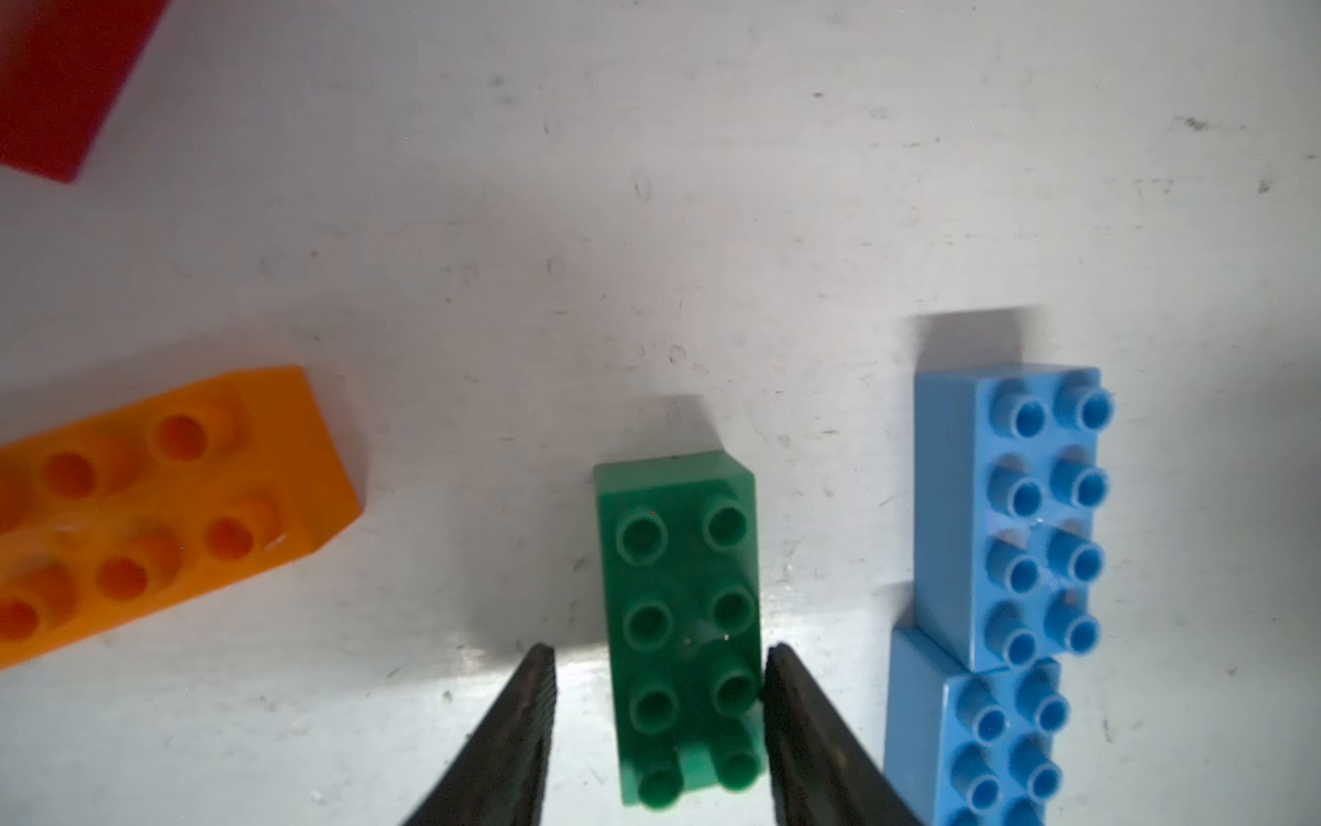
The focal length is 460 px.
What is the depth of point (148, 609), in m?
0.077
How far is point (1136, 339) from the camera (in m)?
0.125
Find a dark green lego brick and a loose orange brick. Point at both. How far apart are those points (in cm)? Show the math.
Dark green lego brick: pixel (680, 628), depth ≈ 9.3 cm
Loose orange brick: pixel (157, 501), depth ≈ 7.4 cm
Gap in the image plane ≈ 8.9 cm
Depth gap = 9.3 - 7.4 = 1.9 cm
Total distance = √(gap in the image plane² + depth gap²) = √(8.9² + 1.9²) = 9.1 cm
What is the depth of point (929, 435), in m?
0.112
